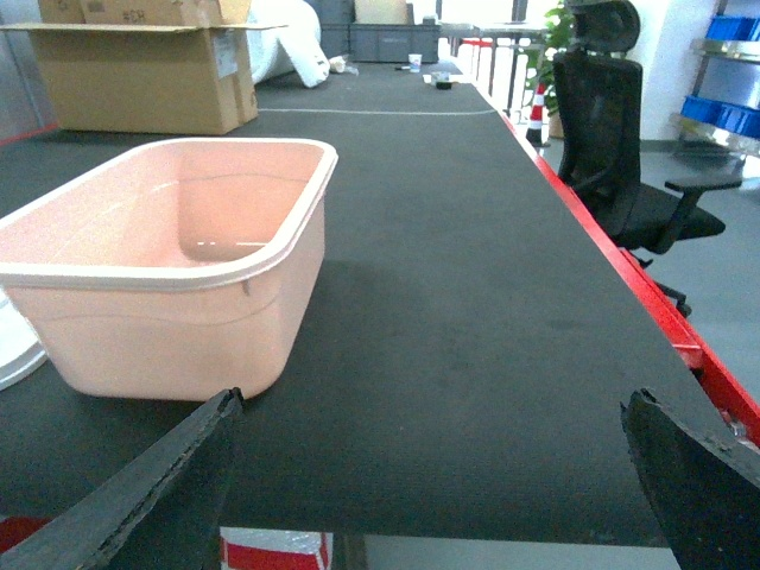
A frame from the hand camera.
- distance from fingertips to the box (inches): 11.0
